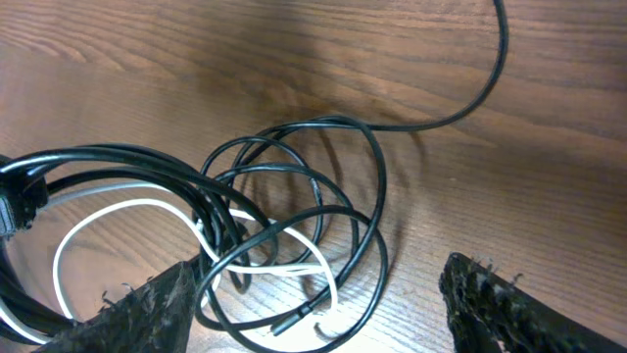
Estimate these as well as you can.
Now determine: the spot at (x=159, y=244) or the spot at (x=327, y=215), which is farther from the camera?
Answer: The spot at (x=159, y=244).
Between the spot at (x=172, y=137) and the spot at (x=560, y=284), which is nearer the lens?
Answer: The spot at (x=560, y=284).
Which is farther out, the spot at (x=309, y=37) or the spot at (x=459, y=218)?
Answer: The spot at (x=309, y=37).
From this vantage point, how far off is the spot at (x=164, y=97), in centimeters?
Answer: Approximately 32.2cm.
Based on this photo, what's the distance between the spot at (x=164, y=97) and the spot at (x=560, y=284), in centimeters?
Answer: Approximately 35.3cm.
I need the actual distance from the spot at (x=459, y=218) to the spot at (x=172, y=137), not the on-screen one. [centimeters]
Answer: Approximately 25.9cm.
